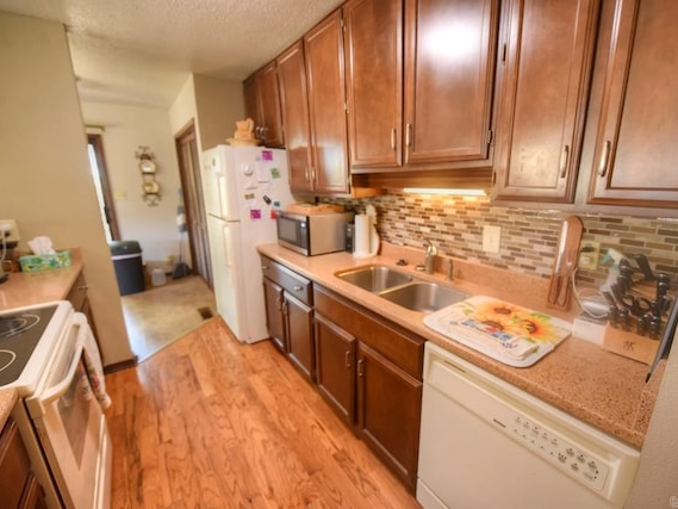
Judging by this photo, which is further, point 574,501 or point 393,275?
point 393,275

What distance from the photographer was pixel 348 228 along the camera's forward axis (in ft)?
7.35

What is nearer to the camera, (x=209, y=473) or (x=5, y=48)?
(x=209, y=473)

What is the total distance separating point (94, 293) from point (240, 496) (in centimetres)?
177

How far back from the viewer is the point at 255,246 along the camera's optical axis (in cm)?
254

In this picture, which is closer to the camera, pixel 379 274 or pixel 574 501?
pixel 574 501

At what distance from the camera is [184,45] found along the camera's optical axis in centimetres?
216

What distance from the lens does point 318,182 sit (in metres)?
2.14

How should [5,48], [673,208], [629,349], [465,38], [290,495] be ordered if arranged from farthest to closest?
[5,48], [290,495], [465,38], [629,349], [673,208]

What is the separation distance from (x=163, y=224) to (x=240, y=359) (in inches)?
116

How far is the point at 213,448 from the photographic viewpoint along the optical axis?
170 centimetres

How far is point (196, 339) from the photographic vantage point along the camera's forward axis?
2851 mm

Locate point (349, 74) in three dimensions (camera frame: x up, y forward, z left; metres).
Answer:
(0.99, 1.69, -0.06)

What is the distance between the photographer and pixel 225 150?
2.28m

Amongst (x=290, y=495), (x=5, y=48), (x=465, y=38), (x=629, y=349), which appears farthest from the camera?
(x=5, y=48)

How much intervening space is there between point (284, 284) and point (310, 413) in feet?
2.76

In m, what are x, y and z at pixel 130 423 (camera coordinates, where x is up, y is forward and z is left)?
(-1.00, 1.90, 1.23)

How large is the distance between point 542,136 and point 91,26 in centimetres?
255

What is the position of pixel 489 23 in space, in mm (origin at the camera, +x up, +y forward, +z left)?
(811, 1054, -530)

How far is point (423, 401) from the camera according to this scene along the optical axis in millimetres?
1184

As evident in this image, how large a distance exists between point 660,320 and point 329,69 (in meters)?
1.89

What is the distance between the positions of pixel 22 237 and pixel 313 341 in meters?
1.94

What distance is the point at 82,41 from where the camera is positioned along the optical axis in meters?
2.12
